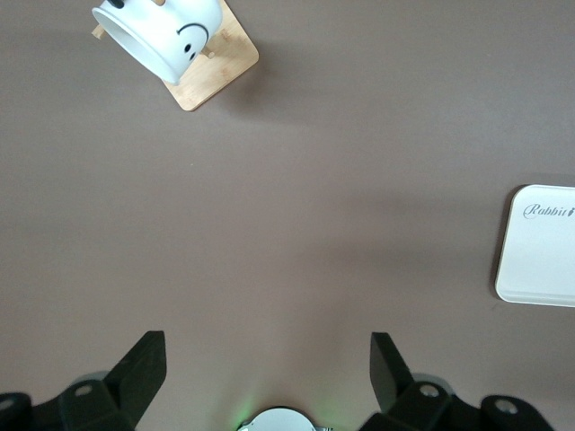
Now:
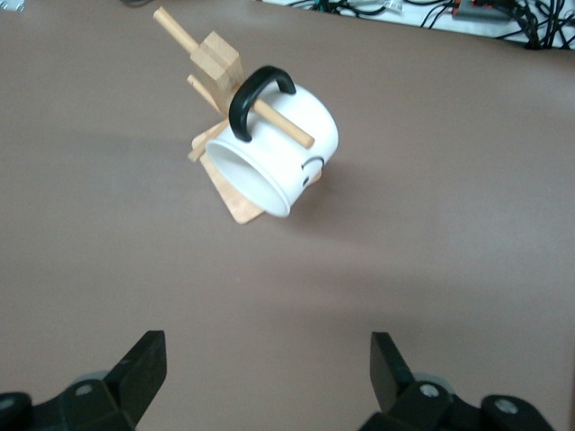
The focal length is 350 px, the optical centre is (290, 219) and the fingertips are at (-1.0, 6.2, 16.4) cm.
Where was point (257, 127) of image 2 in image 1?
out of view
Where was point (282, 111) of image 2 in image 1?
out of view
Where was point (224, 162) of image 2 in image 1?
[118, 34]
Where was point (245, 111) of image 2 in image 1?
out of view
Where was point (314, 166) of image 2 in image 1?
[194, 33]
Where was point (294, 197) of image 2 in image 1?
[181, 63]
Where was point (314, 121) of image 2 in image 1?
out of view
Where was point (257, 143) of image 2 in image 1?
[129, 8]
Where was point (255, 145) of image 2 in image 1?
[128, 11]
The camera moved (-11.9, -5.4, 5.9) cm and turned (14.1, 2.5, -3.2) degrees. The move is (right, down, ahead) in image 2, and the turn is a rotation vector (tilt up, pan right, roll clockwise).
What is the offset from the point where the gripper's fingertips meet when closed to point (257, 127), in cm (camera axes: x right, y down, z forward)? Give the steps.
In image 1: out of view, so can't triangulate
Depth by eye ≈ 27.2 cm
Right of the camera = (x - centre x) · depth / focal length = (257 - 290) · 27.2 / 350 = -2.6 cm
Down from the camera = (y - centre y) · depth / focal length = (127 - 219) · 27.2 / 350 = -7.1 cm
From the fingertips = (right, down, depth) - fingertips = (-2.6, -7.1, 27.2) - (-1.0, 6.2, 16.4) = (-1.6, -13.3, 10.8) cm
Is that point where the fingertips would close? no
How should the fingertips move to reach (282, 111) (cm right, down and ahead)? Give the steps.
In image 1: out of view, so can't triangulate
Depth by eye ≈ 27.5 cm
Right of the camera = (x - centre x) · depth / focal length = (282 - 290) · 27.5 / 350 = -0.6 cm
Down from the camera = (y - centre y) · depth / focal length = (111 - 219) · 27.5 / 350 = -8.5 cm
From the fingertips = (right, down, depth) - fingertips = (-0.6, -8.5, 27.5) - (-1.0, 6.2, 16.4) = (0.4, -14.7, 11.1) cm
Is that point where the fingertips would close? no
